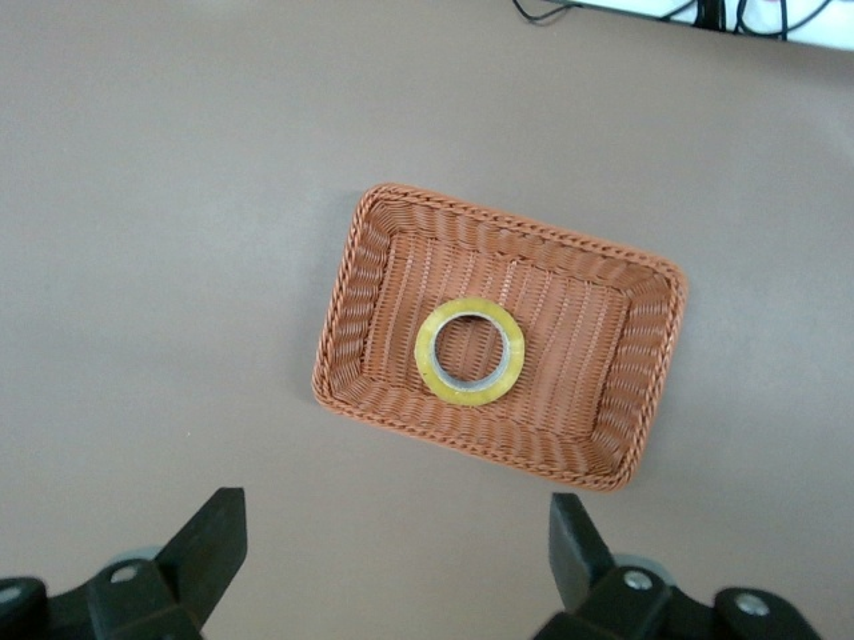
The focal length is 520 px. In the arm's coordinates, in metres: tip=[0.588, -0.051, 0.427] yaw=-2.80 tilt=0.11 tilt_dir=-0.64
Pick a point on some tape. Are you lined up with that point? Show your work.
Tape: pixel (458, 392)
Going straight down, the gripper lands at: (446, 384)
Offset right in the picture: about 0.013 m
Offset up in the picture: about -0.010 m
Picture right, in the arm's axes = (cos(yaw), sin(yaw)) = (cos(-2.80), sin(-2.80)) = (-0.942, -0.335)
Picture up, in the arm's axes = (-sin(yaw), cos(yaw)) = (0.335, -0.942)
Move = offset right * picture right + offset up * picture up = 0.013 * (-0.942, -0.335) + (-0.010) * (0.335, -0.942) = (-0.016, 0.005) m
Goal = tip + move = (0.588, -0.051) + (-0.016, 0.005) = (0.572, -0.046) m
Length of the move = sqrt((-0.016)^2 + 0.005^2) = 0.017 m
Lined up (within 0.02 m)? 0.017 < 0.02, so yes
